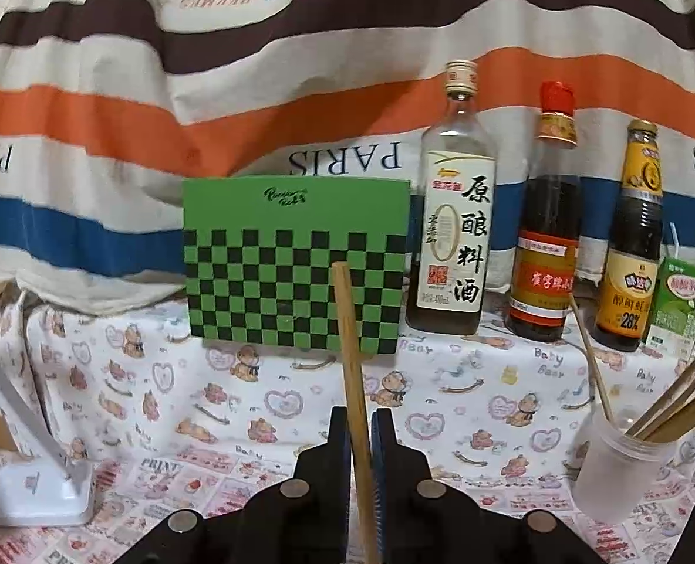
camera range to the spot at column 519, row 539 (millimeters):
54
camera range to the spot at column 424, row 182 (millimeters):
294
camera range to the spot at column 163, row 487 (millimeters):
272
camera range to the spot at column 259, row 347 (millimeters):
302
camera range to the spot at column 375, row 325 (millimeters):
266
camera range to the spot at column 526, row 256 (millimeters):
306
